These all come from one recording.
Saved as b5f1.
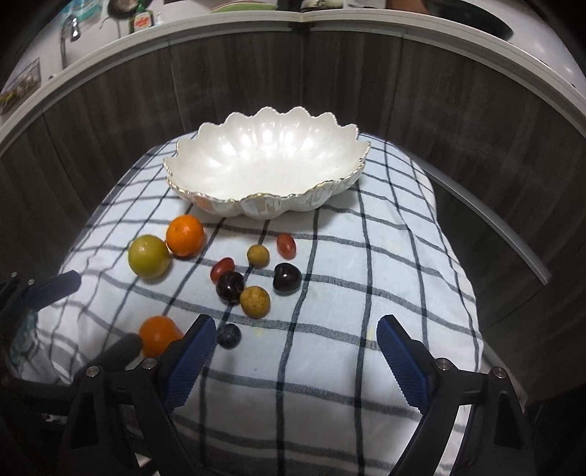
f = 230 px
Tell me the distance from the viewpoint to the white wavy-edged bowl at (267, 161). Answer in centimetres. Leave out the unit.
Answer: 35.4
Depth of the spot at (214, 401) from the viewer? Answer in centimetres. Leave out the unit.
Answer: 14.4
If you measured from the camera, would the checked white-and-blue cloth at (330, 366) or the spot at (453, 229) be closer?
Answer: checked white-and-blue cloth at (330, 366)
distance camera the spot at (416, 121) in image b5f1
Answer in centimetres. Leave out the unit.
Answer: 43.4
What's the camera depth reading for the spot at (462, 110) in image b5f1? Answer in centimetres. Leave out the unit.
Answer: 31.5
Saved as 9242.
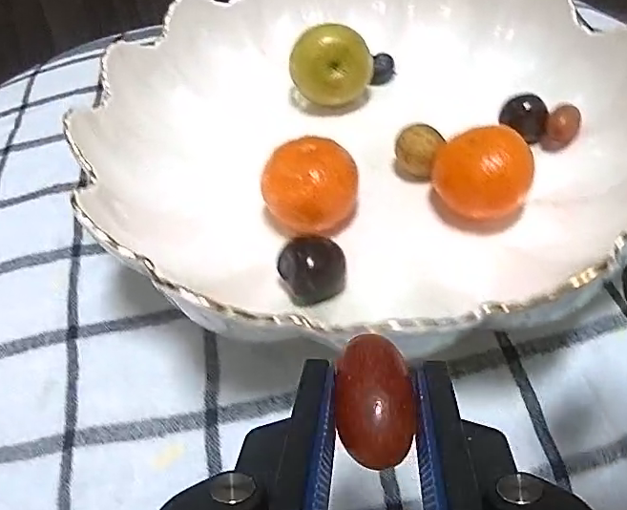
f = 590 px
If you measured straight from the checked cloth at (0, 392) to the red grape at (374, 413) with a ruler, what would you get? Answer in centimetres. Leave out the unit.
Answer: 19.3
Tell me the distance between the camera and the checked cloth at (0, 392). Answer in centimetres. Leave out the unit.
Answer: 22.9
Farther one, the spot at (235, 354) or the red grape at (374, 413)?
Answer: spot at (235, 354)
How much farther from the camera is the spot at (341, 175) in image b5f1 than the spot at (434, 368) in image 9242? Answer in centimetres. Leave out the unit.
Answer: 18.1
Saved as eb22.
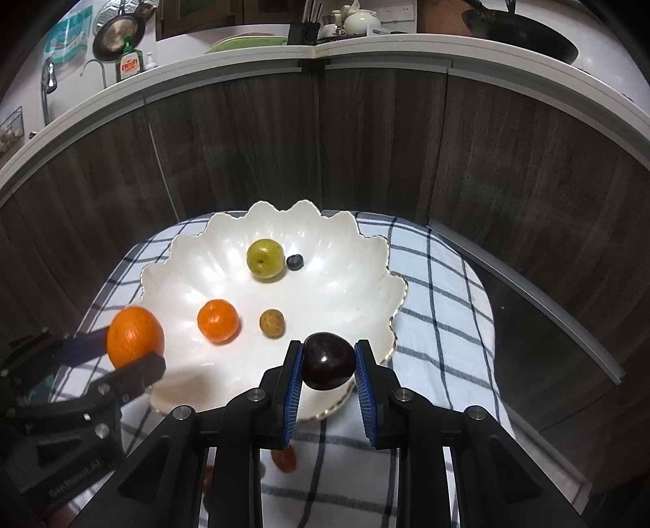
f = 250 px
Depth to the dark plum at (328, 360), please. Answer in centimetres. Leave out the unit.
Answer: 10.5
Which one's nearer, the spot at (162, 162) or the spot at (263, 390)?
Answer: spot at (263, 390)
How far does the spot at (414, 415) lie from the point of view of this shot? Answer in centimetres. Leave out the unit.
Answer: 6.3
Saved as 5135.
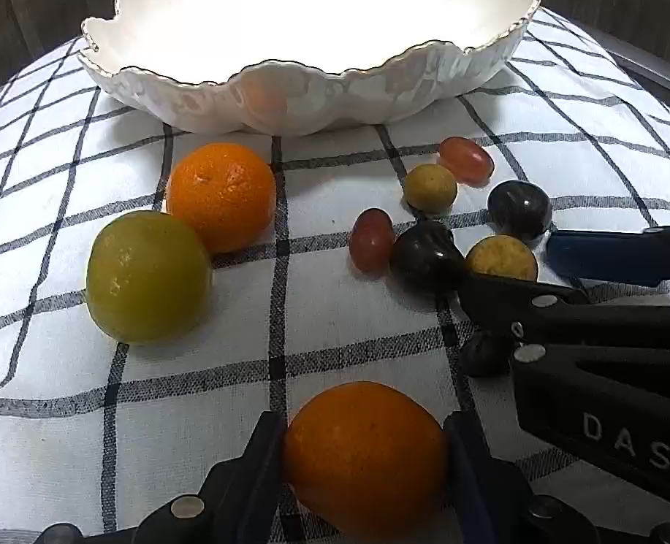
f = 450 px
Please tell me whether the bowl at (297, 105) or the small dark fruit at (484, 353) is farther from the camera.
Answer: bowl
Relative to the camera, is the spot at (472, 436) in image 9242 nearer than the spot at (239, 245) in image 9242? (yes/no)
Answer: yes
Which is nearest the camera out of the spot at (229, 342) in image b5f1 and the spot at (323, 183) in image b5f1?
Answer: spot at (229, 342) in image b5f1
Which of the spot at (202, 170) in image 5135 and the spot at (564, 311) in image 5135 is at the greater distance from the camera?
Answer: spot at (202, 170) in image 5135
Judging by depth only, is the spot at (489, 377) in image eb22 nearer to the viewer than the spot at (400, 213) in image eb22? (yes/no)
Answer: yes
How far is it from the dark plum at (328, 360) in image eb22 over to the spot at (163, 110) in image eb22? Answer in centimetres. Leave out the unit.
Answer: 58.9
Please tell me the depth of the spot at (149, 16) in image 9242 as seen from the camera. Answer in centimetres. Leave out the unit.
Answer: 65.6
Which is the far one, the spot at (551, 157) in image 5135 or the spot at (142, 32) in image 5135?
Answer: spot at (142, 32) in image 5135
